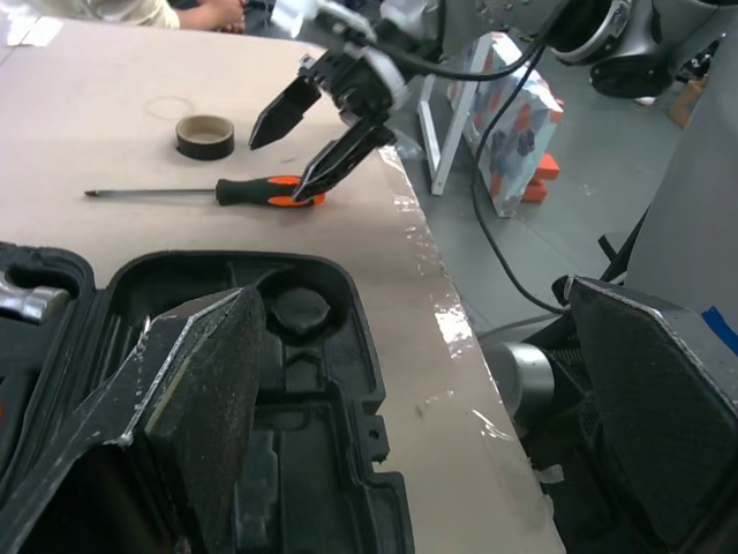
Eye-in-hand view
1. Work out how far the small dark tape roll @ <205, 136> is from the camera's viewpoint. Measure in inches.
~15.3 in.
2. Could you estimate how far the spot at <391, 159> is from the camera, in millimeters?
~422 mm.
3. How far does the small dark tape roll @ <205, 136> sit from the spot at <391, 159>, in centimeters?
~16.4 cm.
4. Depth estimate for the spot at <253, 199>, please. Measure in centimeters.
~33.3 cm.
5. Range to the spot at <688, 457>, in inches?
~2.5 in.
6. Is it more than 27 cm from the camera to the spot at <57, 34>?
Yes.
